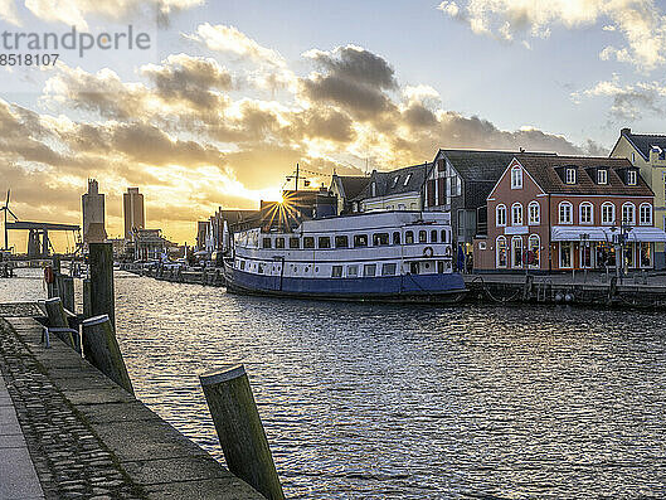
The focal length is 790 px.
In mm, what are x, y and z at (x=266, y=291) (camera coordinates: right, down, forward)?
(-5088, 3170, 60240)

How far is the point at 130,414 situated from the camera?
9852mm

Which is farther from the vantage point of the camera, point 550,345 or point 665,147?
point 665,147

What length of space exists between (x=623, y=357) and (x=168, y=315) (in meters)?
28.5

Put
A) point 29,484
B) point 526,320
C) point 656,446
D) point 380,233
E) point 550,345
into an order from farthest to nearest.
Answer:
point 380,233 → point 526,320 → point 550,345 → point 656,446 → point 29,484

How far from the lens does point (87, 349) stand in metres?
15.1

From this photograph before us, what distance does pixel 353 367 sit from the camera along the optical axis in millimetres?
23431

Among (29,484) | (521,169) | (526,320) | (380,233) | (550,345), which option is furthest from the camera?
(521,169)

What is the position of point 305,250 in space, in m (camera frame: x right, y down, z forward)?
(-1.95, 0.00, 55.47)

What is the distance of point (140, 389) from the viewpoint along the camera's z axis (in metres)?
19.2

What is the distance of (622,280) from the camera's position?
2004 inches

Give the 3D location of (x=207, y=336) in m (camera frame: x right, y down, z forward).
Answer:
(-5.31, 3.66, 33.33)

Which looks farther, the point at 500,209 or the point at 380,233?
the point at 500,209

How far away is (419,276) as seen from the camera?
160 feet

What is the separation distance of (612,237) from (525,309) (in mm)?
20539

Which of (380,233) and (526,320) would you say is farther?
(380,233)

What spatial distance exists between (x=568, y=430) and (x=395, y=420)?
3.32 metres

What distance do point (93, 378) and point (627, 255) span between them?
194 feet

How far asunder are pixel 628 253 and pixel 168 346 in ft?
154

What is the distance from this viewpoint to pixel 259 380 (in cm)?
2095

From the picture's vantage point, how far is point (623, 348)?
26976mm

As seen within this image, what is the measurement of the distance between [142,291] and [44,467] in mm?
73107

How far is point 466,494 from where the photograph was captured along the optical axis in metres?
11.0
